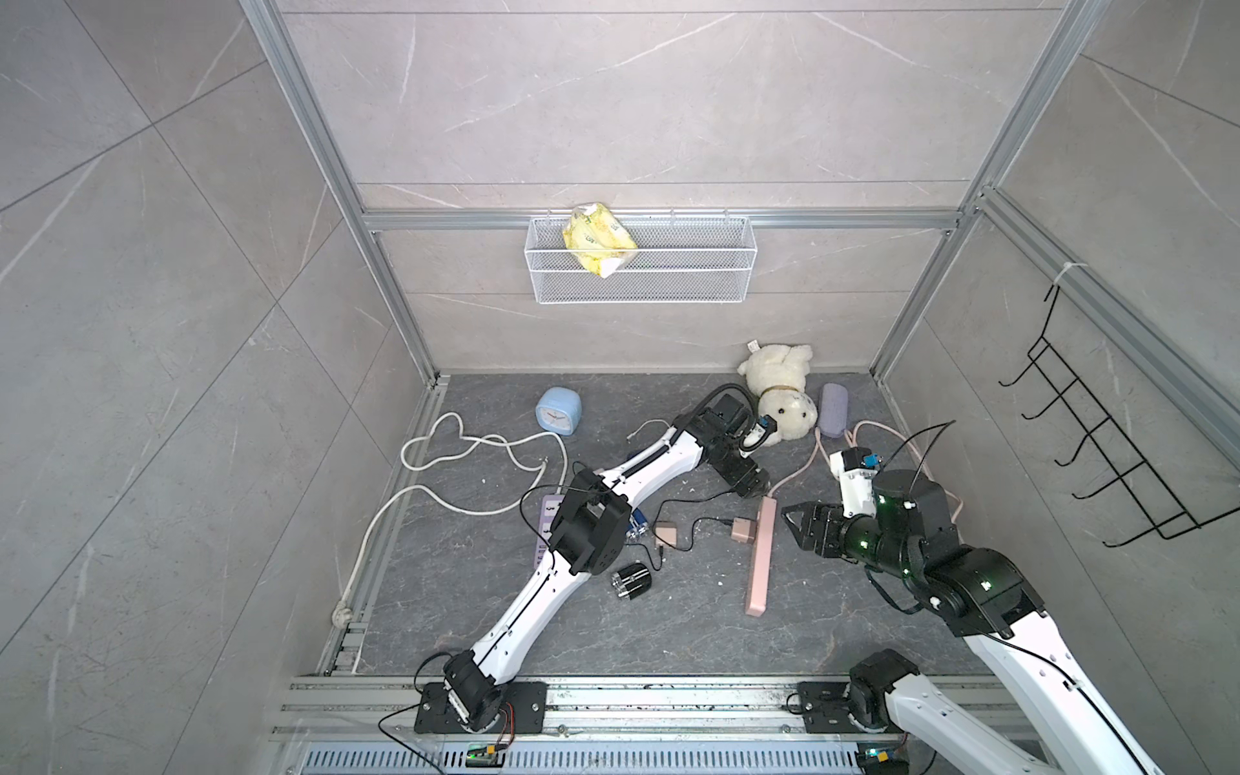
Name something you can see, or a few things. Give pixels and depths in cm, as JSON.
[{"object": "pink power strip", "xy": [766, 551], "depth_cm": 88.5}, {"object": "black silver shaver", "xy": [633, 580], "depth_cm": 85.5}, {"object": "pink charger on pink strip", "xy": [741, 533], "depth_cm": 92.6}, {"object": "lavender oval case", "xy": [834, 395], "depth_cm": 115.0}, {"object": "pink power cord", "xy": [871, 422], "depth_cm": 110.5}, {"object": "metal base rail", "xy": [320, 728], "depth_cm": 73.8}]
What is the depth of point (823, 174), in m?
0.89
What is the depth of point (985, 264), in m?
0.91
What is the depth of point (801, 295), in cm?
109.2
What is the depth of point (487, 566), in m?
0.91
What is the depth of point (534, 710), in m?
0.74
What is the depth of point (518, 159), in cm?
86.0
